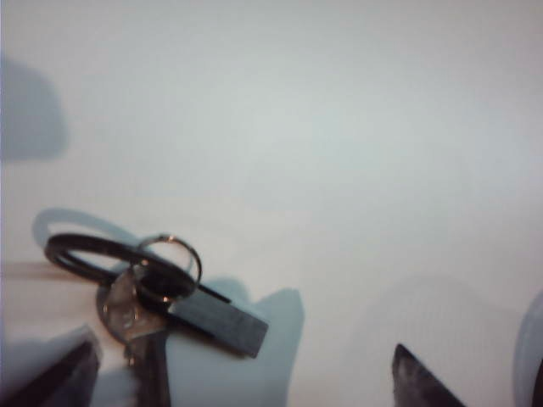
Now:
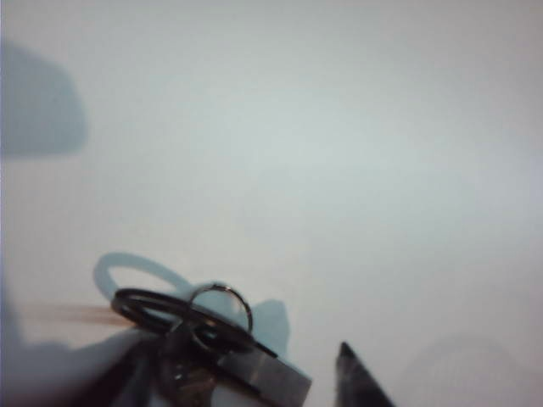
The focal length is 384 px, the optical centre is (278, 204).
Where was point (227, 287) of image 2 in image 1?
[171, 237]
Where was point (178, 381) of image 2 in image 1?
[128, 330]
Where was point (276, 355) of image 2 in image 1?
[228, 301]
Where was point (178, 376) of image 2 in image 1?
[128, 325]
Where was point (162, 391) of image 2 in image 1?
[114, 339]
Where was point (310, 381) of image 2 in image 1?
[266, 324]
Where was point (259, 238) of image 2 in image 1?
[204, 191]
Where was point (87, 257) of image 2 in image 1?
[26, 214]
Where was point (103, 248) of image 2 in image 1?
[41, 204]
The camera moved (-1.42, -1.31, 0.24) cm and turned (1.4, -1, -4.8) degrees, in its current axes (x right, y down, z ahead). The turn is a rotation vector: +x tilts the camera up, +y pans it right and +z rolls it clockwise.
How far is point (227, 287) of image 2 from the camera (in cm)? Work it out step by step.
Same point in image 1: (171, 237)
Lens distortion: small
Without the rotation = (171, 237) rotated by (-1.4, 1, 4.8) degrees = (175, 238)
Parallax in x = 175 - 227 = -52 px
Pixels from centre = 175 - 278 = -103 px
Depth = (focal length * move right - pixels from centre * move ahead) / parallax = (384 * (-1.42) - (-103) * 0.24) / (-52) = (-545.28 - (-24.72)) / (-52) = -520.56 / (-52) = 10.0 cm
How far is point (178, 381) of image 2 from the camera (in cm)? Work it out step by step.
Same point in image 1: (128, 330)
Lens distortion: small
Without the rotation = (128, 330) rotated by (-1.4, 1, 4.8) degrees = (124, 327)
Parallax in x = 124 - 178 = -54 px
Pixels from centre = 124 - 278 = -154 px
Depth = (focal length * move right - pixels from centre * move ahead) / parallax = (384 * (-1.42) - (-154) * 0.24) / (-54) = (-545.28 - (-36.96)) / (-54) = -508.32 / (-54) = 9.4 cm
